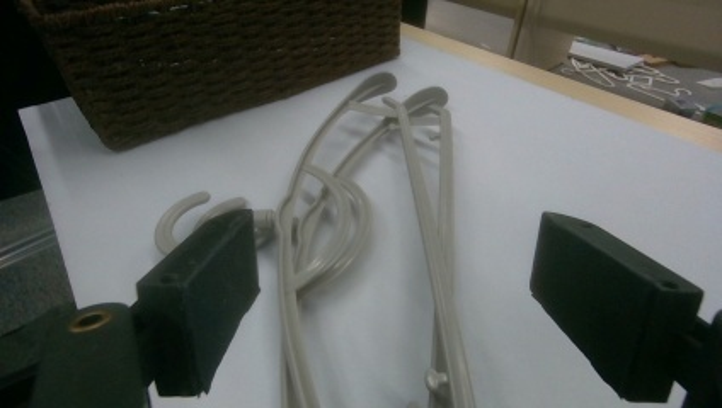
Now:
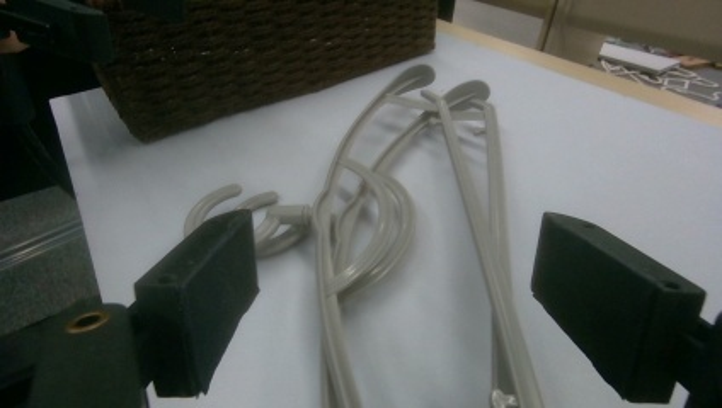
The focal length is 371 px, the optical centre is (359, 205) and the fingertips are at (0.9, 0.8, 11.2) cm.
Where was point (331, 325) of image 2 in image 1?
[289, 321]
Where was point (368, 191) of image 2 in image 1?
[330, 194]
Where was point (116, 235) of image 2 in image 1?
[89, 243]
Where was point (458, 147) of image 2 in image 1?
[415, 151]
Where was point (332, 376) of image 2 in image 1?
[290, 369]
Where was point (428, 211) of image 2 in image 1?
[385, 212]
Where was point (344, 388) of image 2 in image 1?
[300, 380]
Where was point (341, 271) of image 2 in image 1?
[301, 270]
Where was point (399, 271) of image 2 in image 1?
[356, 268]
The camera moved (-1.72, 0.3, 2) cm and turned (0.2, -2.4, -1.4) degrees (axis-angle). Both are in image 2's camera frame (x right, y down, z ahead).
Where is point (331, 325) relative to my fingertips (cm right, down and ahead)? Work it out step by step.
In image 1: (289, 321)
Lens distortion: small
Corrected for the turn = (289, 321) rotated by (-0.2, 2.4, 1.4) degrees = (302, 320)
Disparity in x = 302 − 331 = -29 px
Pixels from centre = 302 − 359 = -57 px
Depth = (focal length × move right − pixels from centre × move ahead) ÷ disparity = (371 × (-1.72) − (-57) × 2) ÷ (-29) = (-638.12 − (-114)) ÷ (-29) = -524.12 ÷ (-29) = 18.1 cm
Right of the camera = (x − centre x) × depth ÷ focal length = (331 − 359) × 18.1 ÷ 371 = -1.4 cm
Down from the camera = (y − centre y) × depth ÷ focal length = (325 − 205) × 18.1 ÷ 371 = 5.9 cm
Offset = (right, down, depth) − fingertips = (-1.4, 5.9, 18.1) − (0.9, 0.8, 11.2) = (-2.3, 5.1, 6.9) cm
Would closing now pinch that exact spot? no
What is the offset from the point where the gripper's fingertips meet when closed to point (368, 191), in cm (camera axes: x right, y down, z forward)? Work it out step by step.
In image 1: (330, 194)
Lens distortion: small
Corrected for the turn = (330, 194) rotated by (-0.2, 2.4, 1.4) degrees = (346, 195)
Disparity in x = 346 − 368 = -22 px
Pixels from centre = 346 − 359 = -13 px
Depth = (focal length × move right − pixels from centre × move ahead) ÷ disparity = (371 × (-1.72) − (-13) × 2) ÷ (-22) = (-638.12 − (-26)) ÷ (-22) = -612.12 ÷ (-22) = 27.8 cm
Right of the camera = (x − centre x) × depth ÷ focal length = (368 − 359) × 27.8 ÷ 371 = 0.7 cm
Down from the camera = (y − centre y) × depth ÷ focal length = (191 − 205) × 27.8 ÷ 371 = -1.0 cm
Offset = (right, down, depth) − fingertips = (0.7, -1.0, 27.8) − (0.9, 0.8, 11.2) = (-0.2, -1.8, 16.6) cm
Would closing now pinch that exact spot? no
